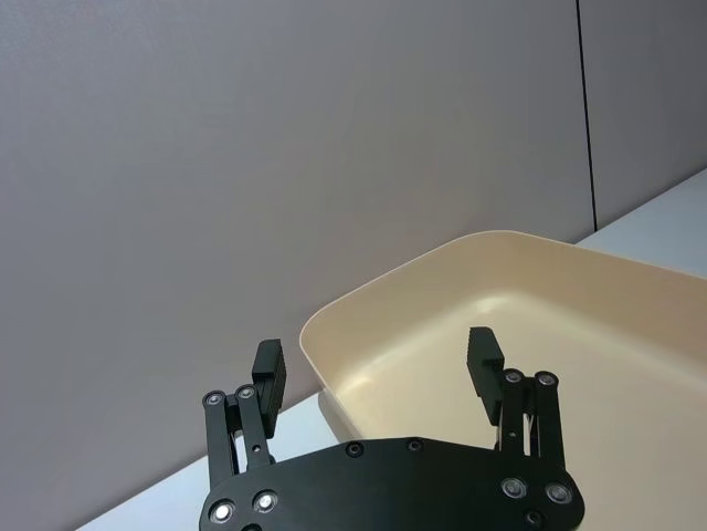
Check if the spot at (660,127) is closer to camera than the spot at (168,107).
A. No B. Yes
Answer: A
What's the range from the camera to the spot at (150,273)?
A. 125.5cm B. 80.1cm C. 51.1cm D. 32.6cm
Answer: D
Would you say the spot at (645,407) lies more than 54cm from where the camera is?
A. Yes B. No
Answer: B
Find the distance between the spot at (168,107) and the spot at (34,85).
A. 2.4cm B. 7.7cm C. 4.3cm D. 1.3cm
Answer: B
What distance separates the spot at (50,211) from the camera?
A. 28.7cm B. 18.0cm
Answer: A
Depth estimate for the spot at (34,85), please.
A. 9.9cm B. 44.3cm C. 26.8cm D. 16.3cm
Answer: C
